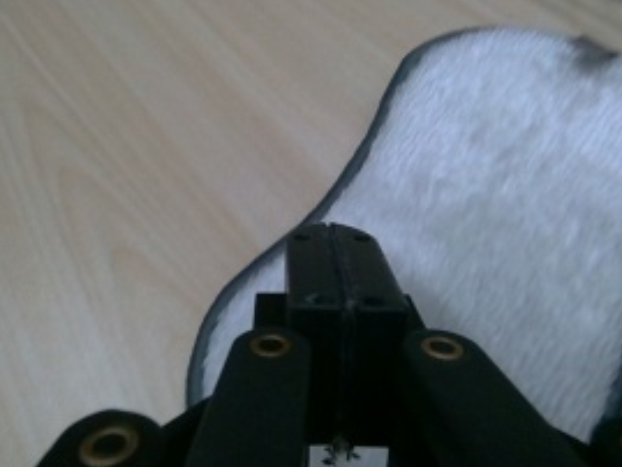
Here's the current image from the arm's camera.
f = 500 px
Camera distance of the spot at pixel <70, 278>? 160 mm
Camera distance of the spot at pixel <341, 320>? 76 mm
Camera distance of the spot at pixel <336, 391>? 78 mm
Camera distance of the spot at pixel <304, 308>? 76 mm
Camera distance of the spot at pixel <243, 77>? 190 mm
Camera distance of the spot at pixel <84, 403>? 141 mm
